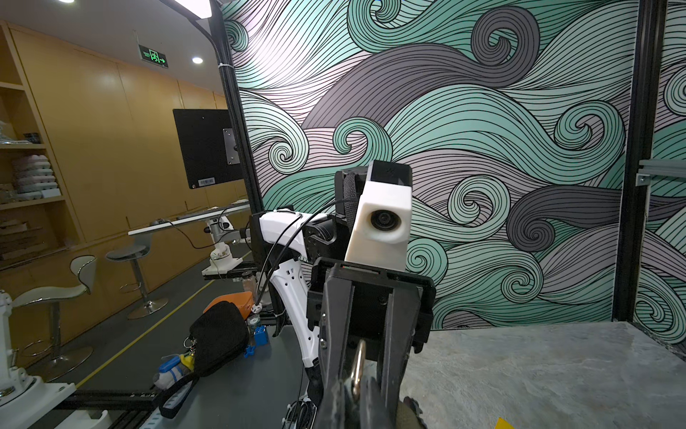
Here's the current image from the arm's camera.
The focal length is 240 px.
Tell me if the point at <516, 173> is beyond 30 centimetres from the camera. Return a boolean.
True
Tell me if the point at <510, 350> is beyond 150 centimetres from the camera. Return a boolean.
False
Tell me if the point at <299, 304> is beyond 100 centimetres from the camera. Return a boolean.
False
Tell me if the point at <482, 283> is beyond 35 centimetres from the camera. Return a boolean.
True
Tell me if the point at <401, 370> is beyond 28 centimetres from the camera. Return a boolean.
False
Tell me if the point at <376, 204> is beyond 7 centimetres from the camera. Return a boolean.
True
